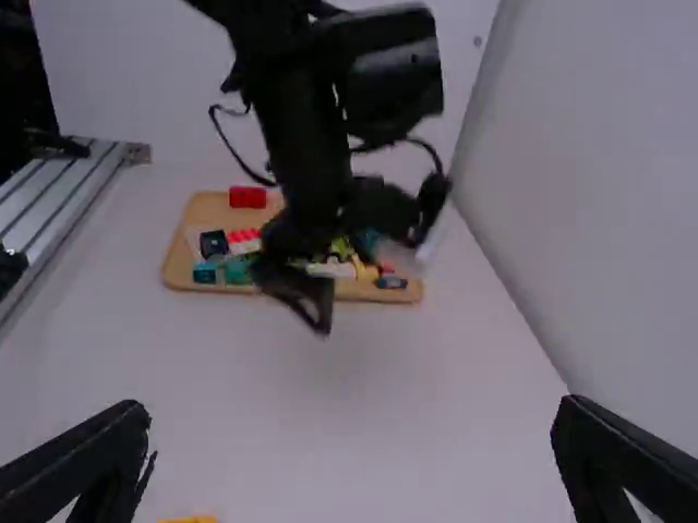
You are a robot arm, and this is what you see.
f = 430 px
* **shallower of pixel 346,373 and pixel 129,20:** Pixel 346,373.
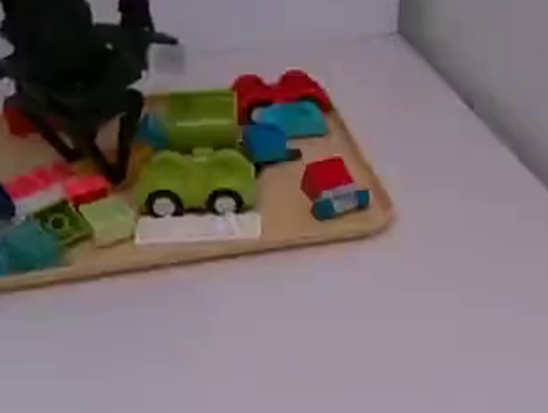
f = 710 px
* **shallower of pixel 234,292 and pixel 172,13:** Pixel 234,292.
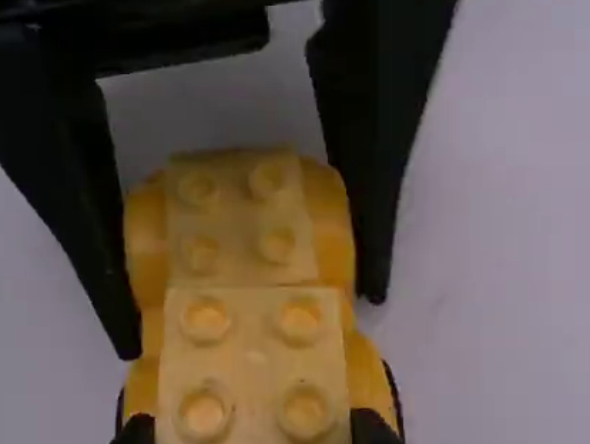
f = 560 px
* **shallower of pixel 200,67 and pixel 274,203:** Pixel 274,203.
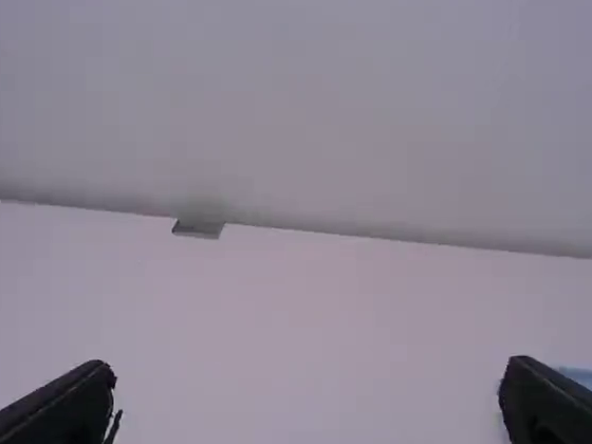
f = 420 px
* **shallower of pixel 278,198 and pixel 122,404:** Pixel 122,404.
